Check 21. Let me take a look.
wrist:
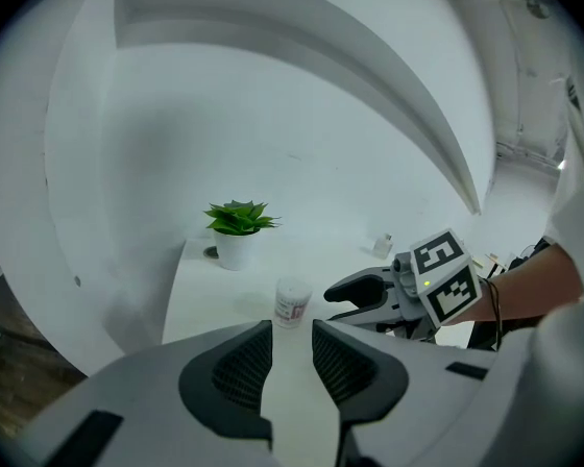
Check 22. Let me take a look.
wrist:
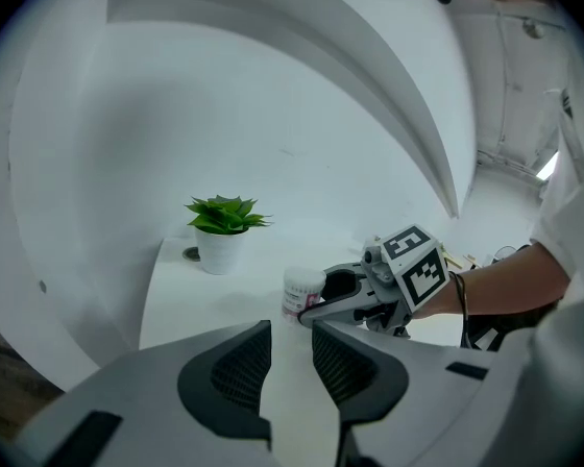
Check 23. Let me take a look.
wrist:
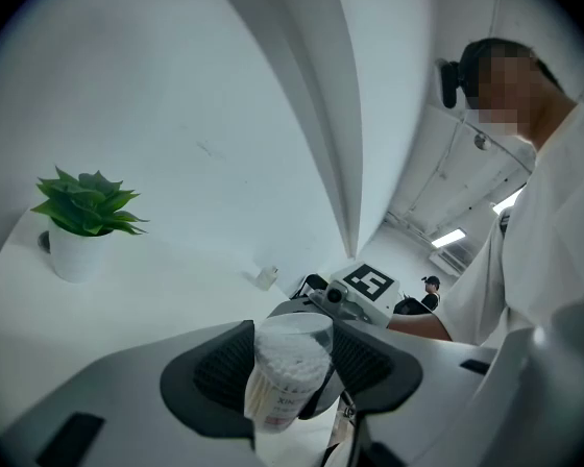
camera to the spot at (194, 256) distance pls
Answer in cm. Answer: The depth is 43.6cm.
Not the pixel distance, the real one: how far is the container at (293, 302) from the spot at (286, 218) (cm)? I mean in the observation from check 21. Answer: Looks like 37.4cm.
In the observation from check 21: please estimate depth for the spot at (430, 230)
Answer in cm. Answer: Somewhere near 120.5cm.
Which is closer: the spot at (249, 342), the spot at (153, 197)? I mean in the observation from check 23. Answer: The closer one is the spot at (249, 342).
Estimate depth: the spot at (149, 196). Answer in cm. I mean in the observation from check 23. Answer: That's 29.4cm.
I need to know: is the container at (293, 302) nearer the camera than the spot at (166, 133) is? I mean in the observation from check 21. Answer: Yes.
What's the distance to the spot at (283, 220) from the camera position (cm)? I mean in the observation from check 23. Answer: Roughly 78.8cm from the viewpoint.
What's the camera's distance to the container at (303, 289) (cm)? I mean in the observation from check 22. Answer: Estimated at 17.9cm.
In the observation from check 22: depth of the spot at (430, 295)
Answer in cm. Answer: 14.2cm.
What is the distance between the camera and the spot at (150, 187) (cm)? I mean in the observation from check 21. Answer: Close to 34.0cm.
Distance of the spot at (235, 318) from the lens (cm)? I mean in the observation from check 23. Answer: That's 34.2cm.
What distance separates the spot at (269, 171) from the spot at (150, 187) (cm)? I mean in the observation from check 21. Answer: About 34.7cm.
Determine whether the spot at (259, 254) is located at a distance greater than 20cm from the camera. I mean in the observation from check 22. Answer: Yes.
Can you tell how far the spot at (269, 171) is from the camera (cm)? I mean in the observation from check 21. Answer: Roughly 46.8cm from the viewpoint.
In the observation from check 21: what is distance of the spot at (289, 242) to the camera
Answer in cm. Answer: About 54.5cm from the camera.
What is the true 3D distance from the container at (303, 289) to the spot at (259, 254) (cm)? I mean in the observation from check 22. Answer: I'd say 25.9cm.
